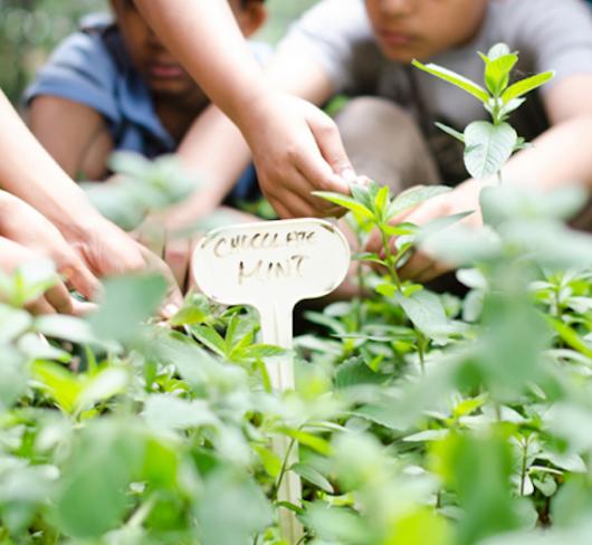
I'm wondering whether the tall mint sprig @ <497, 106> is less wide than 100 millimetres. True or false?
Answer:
true
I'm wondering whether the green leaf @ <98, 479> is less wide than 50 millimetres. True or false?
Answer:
true
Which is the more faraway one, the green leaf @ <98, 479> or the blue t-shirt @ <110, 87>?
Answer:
the blue t-shirt
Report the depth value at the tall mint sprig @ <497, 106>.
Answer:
84.7 centimetres
